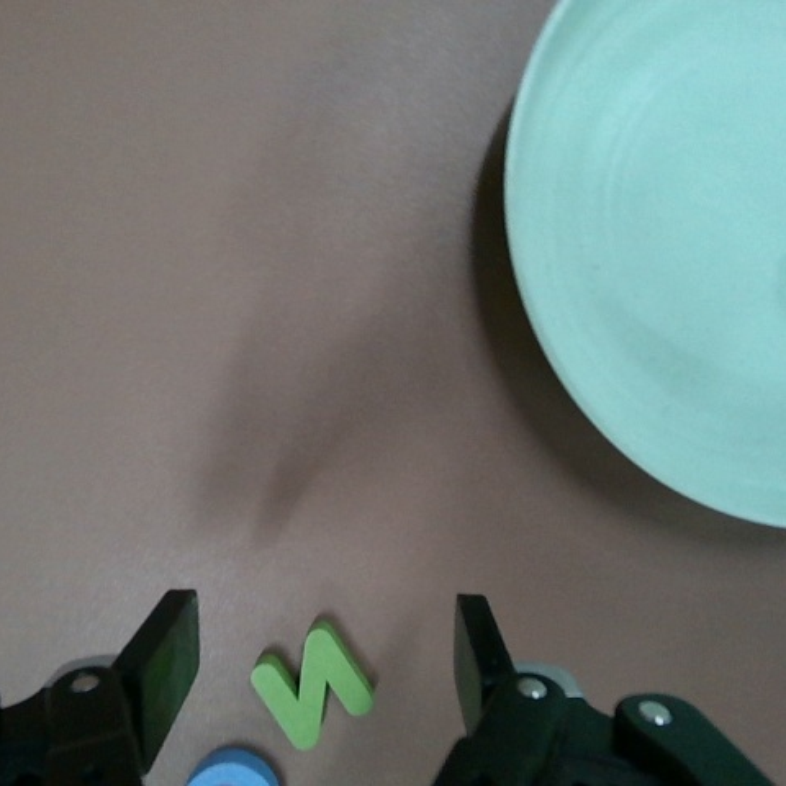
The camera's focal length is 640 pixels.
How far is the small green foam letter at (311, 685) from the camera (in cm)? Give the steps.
Real span ≈ 3.2 cm
Endpoints: (271, 711), (354, 659)
Span in pixels = √((354 − 271)² + (711 − 659)²) = 98 px
Depth = focal length × real span ÷ span in pixels = 640 × 3.2 ÷ 98 = 20.9 cm
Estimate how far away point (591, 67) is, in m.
0.200
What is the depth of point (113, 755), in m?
0.087
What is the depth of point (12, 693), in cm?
20.7
